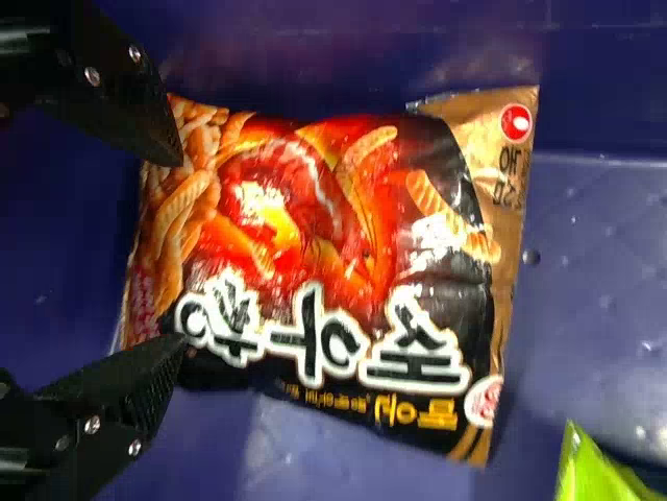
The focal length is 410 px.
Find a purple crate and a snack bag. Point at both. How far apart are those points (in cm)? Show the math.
Purple crate: at (615, 251), depth: about 20.3 cm
Snack bag: at (334, 271), depth: about 18.8 cm
Difference in the image plane: about 14.1 cm
Depth difference = 20.3 - 18.8 = 1.5 cm
Distance = sqrt(difference in the image plane^2 + depth difference^2) = sqrt(14.1^2 + 1.5^2) = 14.2 cm
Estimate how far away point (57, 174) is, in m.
0.21
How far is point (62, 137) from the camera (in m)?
0.21
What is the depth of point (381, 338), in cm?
18.2
